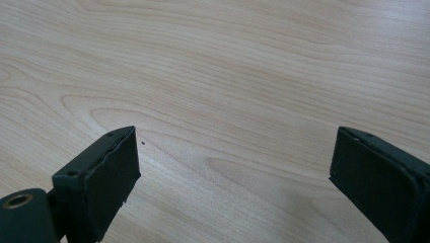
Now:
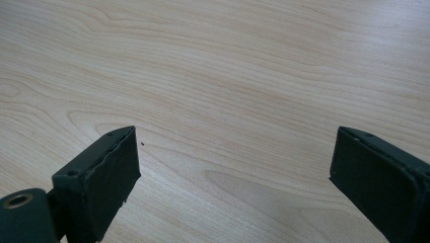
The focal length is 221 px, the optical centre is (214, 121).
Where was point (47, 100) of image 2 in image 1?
[39, 84]
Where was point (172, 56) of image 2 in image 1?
[172, 36]
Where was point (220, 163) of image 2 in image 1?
[224, 150]
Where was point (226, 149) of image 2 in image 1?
[230, 134]
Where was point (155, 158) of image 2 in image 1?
[154, 145]
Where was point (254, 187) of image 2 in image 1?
[260, 176]
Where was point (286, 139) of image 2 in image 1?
[295, 123]
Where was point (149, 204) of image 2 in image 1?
[148, 193]
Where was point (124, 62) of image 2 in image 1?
[120, 43]
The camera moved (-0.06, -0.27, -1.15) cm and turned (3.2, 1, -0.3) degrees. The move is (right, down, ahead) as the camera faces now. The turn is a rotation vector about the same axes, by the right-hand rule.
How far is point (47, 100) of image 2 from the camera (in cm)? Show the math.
In image 1: (39, 84)
Lens distortion: small
Without the rotation = (39, 84) rotated by (-3.2, -1, 0.3) degrees = (34, 95)
Shift in x = 34 - 47 = -13 px
Pixels from centre = 34 - 214 = -180 px
Depth = (focal length × move right - pixels from centre × move ahead) / shift = (221 × (-0.06) - (-180) × (-1.15)) / (-13) = (-13.26 - 207) / (-13) = -220.26 / (-13) = 16.9 cm
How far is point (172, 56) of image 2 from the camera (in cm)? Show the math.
In image 1: (172, 36)
Lens distortion: small
Without the rotation = (172, 36) rotated by (-3.2, -1, 0.3) degrees = (169, 49)
Shift in y = 49 - 56 = -7 px, too small to triangulate
Depth by eye ≈ 20.3 cm
